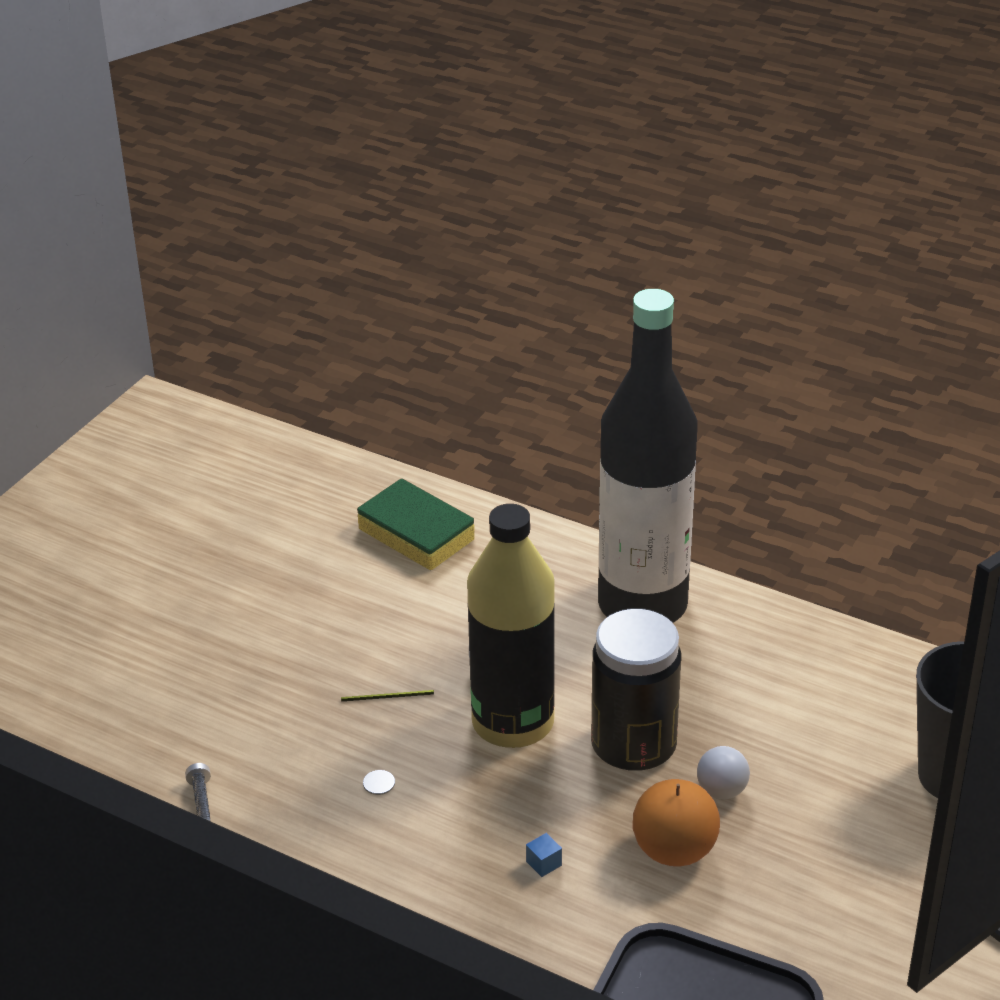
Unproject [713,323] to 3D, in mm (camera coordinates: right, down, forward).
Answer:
(348, -288, 3392)

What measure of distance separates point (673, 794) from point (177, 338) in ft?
6.715

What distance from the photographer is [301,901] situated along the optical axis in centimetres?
100.0

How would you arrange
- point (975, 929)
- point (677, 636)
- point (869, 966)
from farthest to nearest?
point (677, 636), point (869, 966), point (975, 929)

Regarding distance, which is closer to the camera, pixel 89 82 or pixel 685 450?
pixel 685 450

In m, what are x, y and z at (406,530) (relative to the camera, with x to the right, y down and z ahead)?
(-0.081, 0.026, 1.793)

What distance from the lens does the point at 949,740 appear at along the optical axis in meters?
1.142

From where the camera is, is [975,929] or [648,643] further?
[648,643]

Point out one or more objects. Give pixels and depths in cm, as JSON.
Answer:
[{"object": "bottle", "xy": [647, 475], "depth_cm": 162.4}, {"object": "sponge", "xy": [416, 524], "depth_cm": 179.9}]

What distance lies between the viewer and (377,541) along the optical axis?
1.821 metres

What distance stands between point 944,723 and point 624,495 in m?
0.309

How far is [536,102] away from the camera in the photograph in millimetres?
3991

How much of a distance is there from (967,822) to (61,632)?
836 millimetres

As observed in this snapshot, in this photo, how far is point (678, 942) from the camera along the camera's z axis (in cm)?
146.6

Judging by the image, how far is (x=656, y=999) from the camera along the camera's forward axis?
1.428m

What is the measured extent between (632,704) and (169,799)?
360mm

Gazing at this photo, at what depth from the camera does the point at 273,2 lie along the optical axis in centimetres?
430.5

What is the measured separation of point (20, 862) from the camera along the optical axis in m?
1.122
